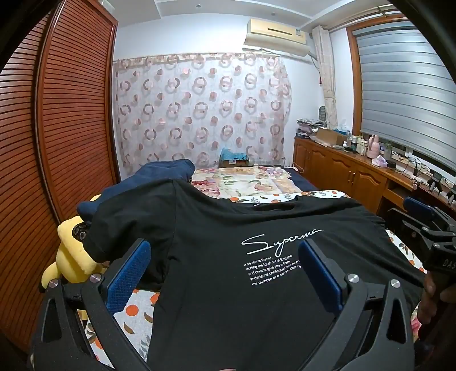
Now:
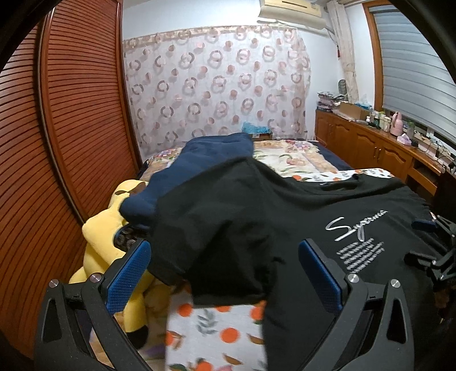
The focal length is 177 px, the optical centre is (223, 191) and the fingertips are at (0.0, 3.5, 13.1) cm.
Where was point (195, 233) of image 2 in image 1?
[114, 227]
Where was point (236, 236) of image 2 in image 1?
[141, 234]
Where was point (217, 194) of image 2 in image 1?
[138, 204]
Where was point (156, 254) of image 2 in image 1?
[90, 238]
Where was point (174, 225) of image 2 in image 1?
[103, 221]
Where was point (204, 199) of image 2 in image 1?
[128, 207]
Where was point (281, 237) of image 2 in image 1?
[186, 243]
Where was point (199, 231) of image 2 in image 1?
[117, 226]
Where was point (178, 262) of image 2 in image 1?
[101, 245]
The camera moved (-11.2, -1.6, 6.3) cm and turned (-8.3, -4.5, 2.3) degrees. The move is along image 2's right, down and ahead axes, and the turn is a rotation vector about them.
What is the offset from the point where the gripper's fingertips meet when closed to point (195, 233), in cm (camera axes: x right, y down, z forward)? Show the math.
Same point in image 1: (114, 227)
Lens distortion: too large to triangulate
Depth by eye ≈ 17.5 cm
Right of the camera = (x − centre x) × depth ÷ focal length = (195 − 223) × 17.5 ÷ 177 = -2.8 cm
Down from the camera = (y − centre y) × depth ÷ focal length = (233 − 191) × 17.5 ÷ 177 = 4.2 cm
Offset = (right, down, depth) − fingertips = (-2.8, 4.2, 17.5) − (0.0, 3.5, 13.1) = (-2.8, 0.7, 4.4) cm
Would the fingertips close on that exact spot? no
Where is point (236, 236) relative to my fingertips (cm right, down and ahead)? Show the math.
Same point in image 1: (141, 234)
Lens distortion: too large to triangulate
Depth by eye ≈ 18.2 cm
Right of the camera = (x − centre x) × depth ÷ focal length = (236 − 223) × 18.2 ÷ 177 = 1.3 cm
Down from the camera = (y − centre y) × depth ÷ focal length = (236 − 191) × 18.2 ÷ 177 = 4.6 cm
Offset = (right, down, depth) − fingertips = (1.3, 4.6, 18.2) − (0.0, 3.5, 13.1) = (1.3, 1.1, 5.1) cm
Would the fingertips close on that exact spot? no
